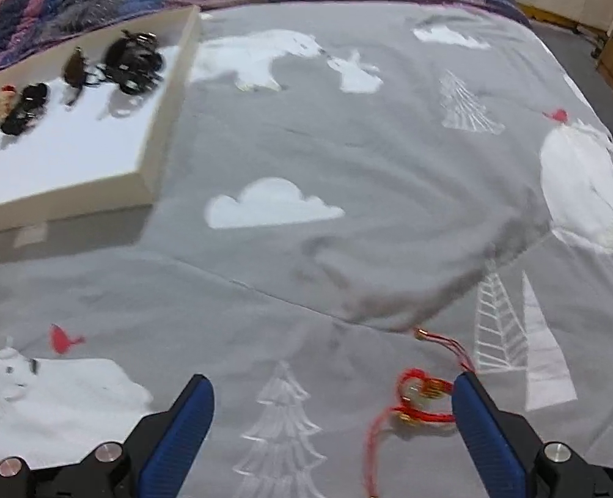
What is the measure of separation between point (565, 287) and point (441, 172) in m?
0.111

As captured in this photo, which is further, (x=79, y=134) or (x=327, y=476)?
(x=79, y=134)

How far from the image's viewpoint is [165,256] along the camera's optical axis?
21.7cm

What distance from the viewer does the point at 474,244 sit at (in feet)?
0.683

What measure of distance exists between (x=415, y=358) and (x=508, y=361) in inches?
2.12

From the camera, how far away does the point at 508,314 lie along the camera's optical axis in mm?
189

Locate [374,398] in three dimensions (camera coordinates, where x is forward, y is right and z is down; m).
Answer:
(0.173, 0.033, 0.073)

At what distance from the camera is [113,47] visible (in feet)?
0.892

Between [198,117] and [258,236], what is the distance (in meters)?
0.126

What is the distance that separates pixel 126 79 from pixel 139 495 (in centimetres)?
32.3

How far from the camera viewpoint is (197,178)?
246 millimetres

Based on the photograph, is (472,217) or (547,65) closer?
(472,217)

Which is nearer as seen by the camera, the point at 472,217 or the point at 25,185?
the point at 472,217

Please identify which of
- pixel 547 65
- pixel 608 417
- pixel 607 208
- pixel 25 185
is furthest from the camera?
pixel 547 65

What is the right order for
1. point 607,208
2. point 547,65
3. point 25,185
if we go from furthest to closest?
point 547,65 → point 25,185 → point 607,208

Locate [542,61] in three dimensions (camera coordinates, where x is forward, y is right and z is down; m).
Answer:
(0.313, 0.250, -0.210)

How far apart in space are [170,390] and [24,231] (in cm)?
18.5

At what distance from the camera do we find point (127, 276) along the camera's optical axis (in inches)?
8.36

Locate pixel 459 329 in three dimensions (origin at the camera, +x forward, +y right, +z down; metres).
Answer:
(0.187, 0.082, 0.043)

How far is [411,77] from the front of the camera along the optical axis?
0.285 meters

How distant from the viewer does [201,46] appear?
0.331 m

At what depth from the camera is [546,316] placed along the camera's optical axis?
186mm

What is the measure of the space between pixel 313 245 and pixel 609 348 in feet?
0.647
